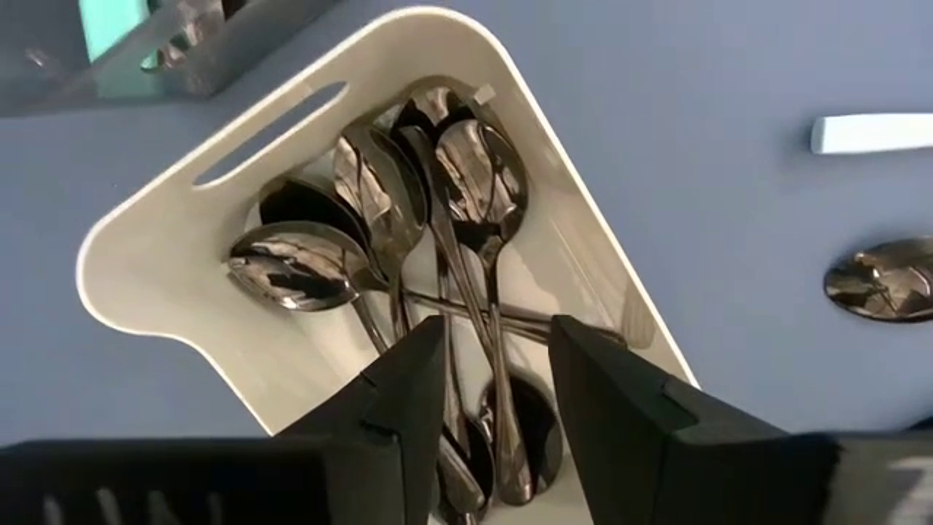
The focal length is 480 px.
What is the separation between the fingertips and the spoon at 879,282? ~7.6 in
